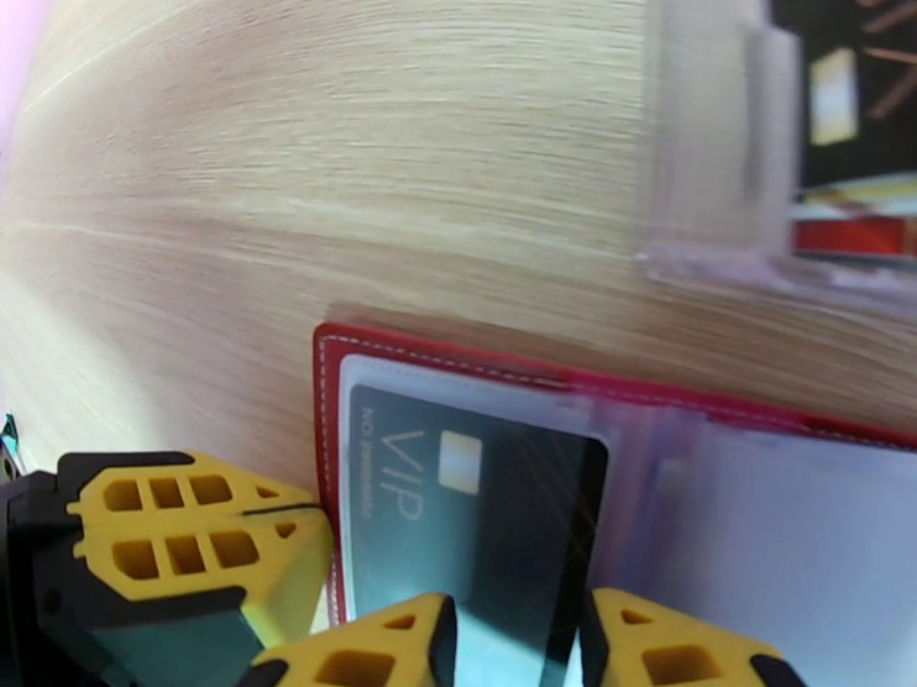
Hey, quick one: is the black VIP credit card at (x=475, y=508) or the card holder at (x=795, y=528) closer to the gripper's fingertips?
black VIP credit card
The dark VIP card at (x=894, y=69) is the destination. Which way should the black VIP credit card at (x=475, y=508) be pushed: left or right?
right
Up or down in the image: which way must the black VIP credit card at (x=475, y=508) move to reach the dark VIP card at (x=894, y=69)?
up
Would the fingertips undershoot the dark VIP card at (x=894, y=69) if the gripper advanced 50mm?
no
